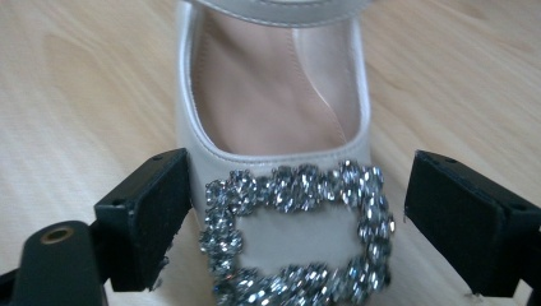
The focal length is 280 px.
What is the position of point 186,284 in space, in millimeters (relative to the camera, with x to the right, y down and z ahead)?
(-32, 52, 108)

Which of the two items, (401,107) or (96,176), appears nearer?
(96,176)

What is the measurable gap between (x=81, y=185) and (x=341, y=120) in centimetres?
12.2

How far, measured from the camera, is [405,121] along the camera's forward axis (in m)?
0.149

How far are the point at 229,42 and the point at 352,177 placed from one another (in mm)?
99

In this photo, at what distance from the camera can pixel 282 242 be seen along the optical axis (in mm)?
90

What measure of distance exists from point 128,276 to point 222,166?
42 millimetres

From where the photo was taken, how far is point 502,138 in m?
0.151

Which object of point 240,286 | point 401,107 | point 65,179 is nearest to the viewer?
point 240,286

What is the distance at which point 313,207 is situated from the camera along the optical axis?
0.299 feet

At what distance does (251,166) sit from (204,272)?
51 millimetres

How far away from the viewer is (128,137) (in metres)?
0.131

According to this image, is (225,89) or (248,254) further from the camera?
(225,89)

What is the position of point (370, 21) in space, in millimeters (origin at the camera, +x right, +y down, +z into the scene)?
(64, -85, 175)

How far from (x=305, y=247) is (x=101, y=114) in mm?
115

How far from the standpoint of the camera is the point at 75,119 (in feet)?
0.434

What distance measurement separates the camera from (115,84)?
14.1 centimetres

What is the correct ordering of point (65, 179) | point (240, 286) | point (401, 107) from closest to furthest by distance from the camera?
1. point (240, 286)
2. point (65, 179)
3. point (401, 107)

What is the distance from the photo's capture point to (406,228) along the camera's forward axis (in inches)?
4.98

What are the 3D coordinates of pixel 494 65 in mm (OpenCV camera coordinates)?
(140, -55, 171)

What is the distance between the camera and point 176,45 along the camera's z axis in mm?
141

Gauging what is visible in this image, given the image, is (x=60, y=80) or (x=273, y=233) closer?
(x=273, y=233)

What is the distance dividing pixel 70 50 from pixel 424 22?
8.35 inches
